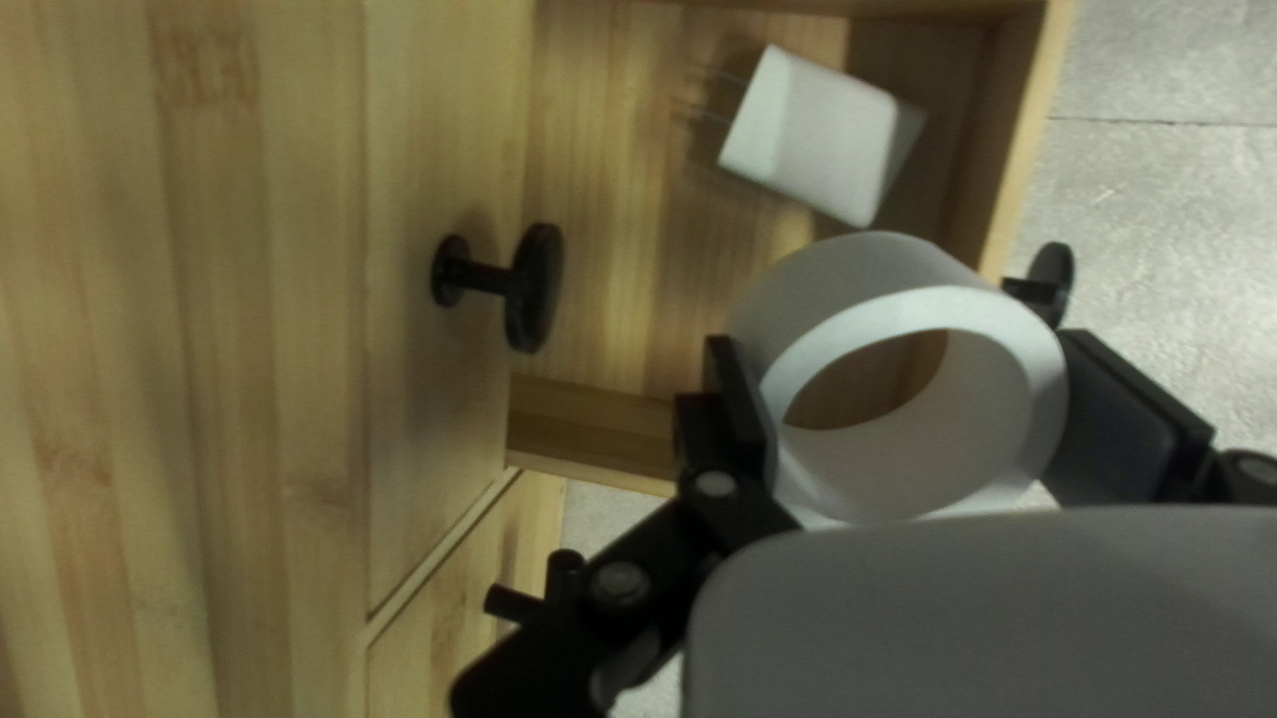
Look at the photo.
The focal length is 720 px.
more remote of the black knob and the white block:
The white block
true width of the white block:
2 inches
the drawer depth (from camera):
7 inches
